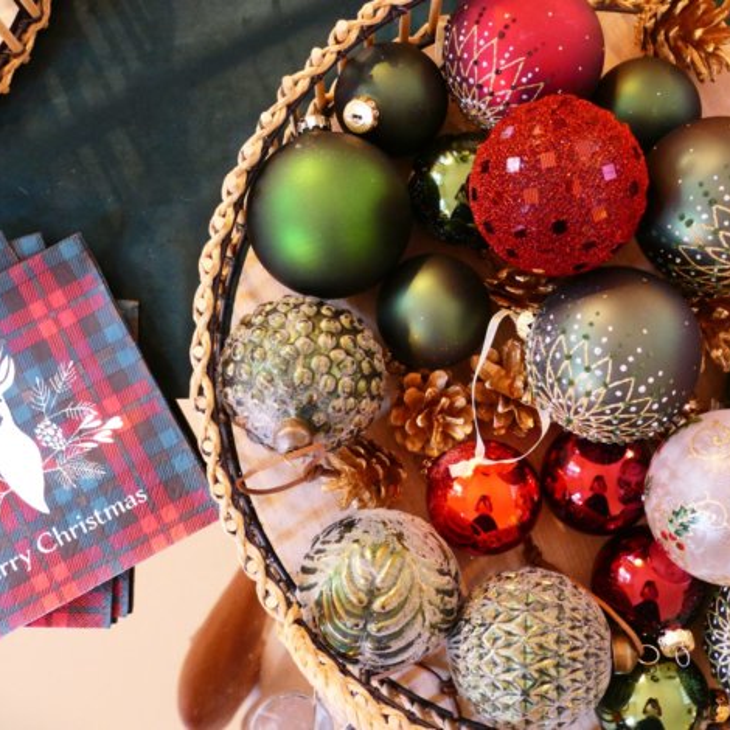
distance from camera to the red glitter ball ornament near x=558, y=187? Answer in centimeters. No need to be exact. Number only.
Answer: 48
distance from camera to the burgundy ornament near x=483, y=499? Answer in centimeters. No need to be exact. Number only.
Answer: 55
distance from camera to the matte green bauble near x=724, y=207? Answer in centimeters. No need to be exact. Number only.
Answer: 51
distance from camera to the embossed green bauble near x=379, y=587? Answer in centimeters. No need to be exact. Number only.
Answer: 51
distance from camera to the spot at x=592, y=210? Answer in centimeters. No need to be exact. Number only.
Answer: 48
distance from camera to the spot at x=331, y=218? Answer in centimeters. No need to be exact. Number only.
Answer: 53
